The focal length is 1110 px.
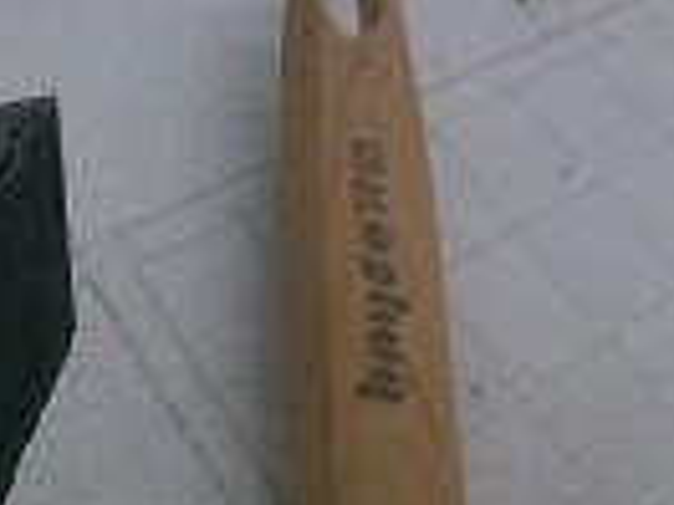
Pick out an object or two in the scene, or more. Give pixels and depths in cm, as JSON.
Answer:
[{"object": "wooden-handled metal spoon", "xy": [380, 349], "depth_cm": 15.1}]

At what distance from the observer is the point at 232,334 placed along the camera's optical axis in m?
0.169

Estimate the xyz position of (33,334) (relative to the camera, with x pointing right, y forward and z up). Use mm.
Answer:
(-25, 94, -7)

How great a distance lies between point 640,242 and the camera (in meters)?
0.193

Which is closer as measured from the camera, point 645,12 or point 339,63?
point 339,63

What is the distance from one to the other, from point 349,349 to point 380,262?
0.014 metres

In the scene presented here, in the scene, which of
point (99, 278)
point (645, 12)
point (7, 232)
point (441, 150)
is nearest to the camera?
point (7, 232)

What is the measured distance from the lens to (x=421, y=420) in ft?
0.483

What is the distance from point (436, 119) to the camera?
0.200m

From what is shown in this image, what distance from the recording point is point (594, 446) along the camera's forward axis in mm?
171

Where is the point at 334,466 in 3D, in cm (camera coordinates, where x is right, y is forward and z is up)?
(0.0, 14.4, -2.7)

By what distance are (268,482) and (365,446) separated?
21 mm

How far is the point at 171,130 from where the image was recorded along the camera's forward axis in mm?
187

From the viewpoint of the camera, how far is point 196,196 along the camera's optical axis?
0.181 meters

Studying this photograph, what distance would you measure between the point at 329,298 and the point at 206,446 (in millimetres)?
28

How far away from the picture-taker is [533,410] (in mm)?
172

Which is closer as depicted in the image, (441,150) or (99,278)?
(99,278)

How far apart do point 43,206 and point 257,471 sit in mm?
73
